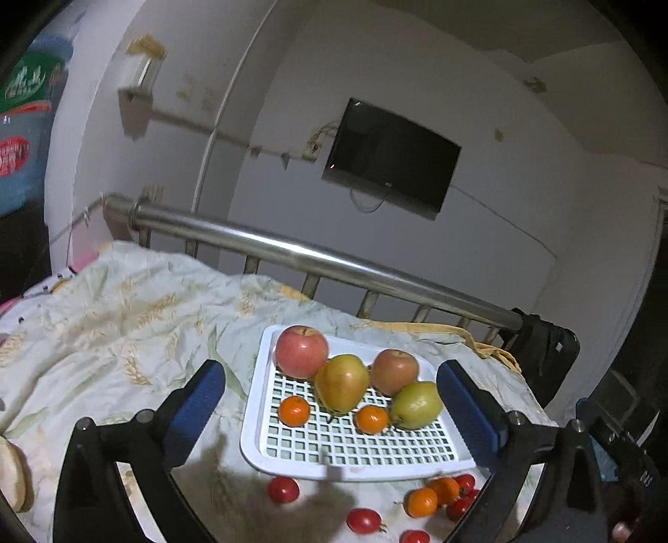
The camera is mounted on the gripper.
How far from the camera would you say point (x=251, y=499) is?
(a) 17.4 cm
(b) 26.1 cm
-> (a) 17.4 cm
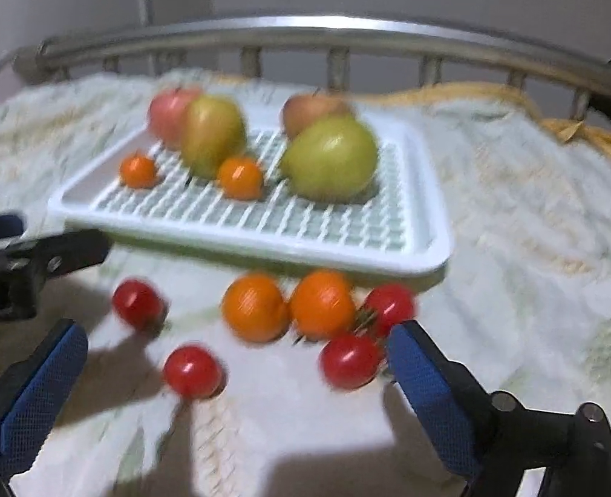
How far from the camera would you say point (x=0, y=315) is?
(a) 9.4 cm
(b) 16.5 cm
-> (a) 9.4 cm
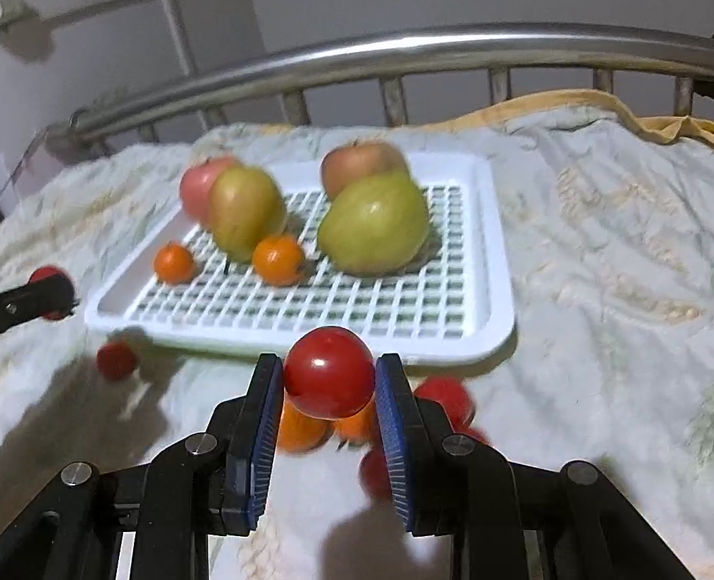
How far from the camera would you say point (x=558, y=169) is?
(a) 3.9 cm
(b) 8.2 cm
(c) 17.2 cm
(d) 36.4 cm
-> (d) 36.4 cm
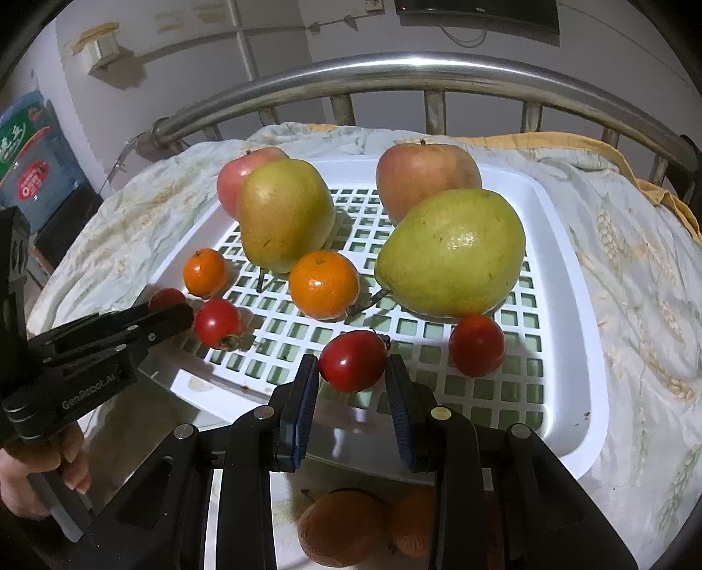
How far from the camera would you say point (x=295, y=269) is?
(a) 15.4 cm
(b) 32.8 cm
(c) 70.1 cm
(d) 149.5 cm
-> (a) 15.4 cm
